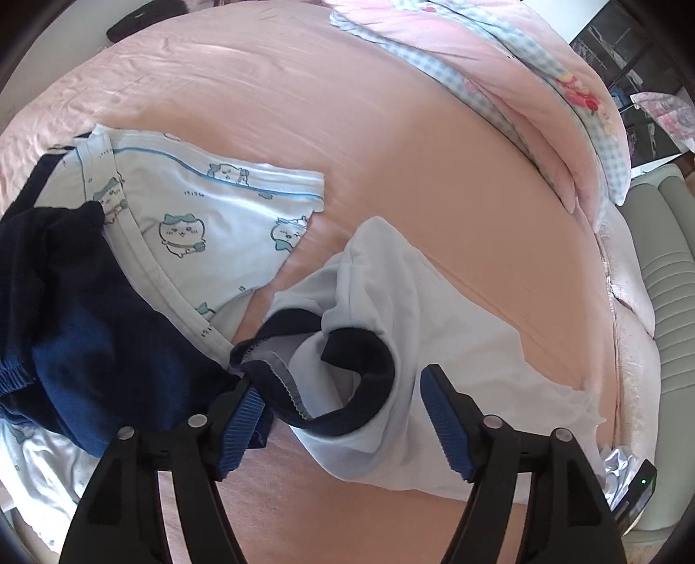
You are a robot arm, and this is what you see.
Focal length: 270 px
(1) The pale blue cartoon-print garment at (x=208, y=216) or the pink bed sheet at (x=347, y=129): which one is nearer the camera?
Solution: The pale blue cartoon-print garment
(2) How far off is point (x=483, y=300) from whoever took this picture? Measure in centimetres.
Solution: Approx. 26.1 centimetres
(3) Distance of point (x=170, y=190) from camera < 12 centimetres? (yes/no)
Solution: No
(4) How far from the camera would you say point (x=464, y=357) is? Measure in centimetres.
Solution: Approx. 19.6 centimetres
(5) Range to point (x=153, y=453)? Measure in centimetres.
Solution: Approx. 5.6 centimetres
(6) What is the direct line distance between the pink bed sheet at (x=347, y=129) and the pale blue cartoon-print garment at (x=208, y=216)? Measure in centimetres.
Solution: Approx. 20.6 centimetres
